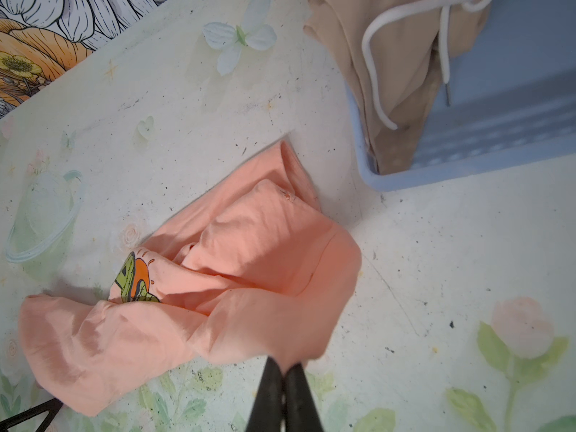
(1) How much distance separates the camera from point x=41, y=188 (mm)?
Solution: Roughly 461 mm.
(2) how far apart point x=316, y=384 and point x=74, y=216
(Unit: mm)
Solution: roughly 470 mm
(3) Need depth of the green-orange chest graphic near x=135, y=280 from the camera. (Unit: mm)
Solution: Depth: 323 mm.
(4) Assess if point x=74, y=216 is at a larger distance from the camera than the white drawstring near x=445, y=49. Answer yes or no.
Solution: Yes
